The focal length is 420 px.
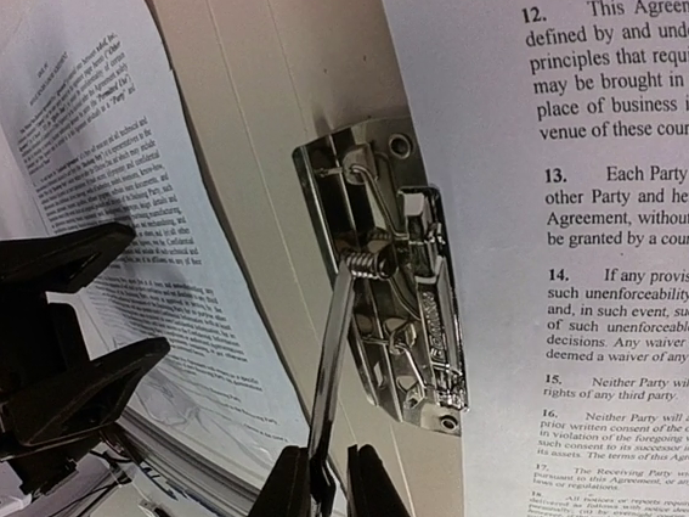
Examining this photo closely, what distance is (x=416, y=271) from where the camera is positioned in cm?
10.0

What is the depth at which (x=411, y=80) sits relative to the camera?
7.9 centimetres

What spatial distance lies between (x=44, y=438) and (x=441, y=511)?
175 mm

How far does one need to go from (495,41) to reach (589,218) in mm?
39

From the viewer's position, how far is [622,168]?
6.5cm

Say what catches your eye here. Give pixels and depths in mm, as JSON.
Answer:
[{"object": "clip", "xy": [408, 286], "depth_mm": 104}]

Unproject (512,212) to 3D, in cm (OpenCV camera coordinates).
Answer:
(3.5, -0.9, 8.2)

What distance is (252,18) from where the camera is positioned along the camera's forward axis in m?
0.090

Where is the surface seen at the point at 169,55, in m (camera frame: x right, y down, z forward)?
(-0.053, -0.062, 0.109)

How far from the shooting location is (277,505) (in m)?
0.068

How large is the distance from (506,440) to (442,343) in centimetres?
4.2

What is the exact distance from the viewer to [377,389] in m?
0.131

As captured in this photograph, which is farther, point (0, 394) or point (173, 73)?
point (0, 394)

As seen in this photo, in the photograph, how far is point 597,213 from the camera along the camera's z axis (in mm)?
72

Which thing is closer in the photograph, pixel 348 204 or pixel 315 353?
pixel 348 204

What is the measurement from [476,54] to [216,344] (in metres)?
0.156

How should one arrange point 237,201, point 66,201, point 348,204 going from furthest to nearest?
1. point 66,201
2. point 237,201
3. point 348,204

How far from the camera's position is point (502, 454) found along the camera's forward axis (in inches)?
4.65
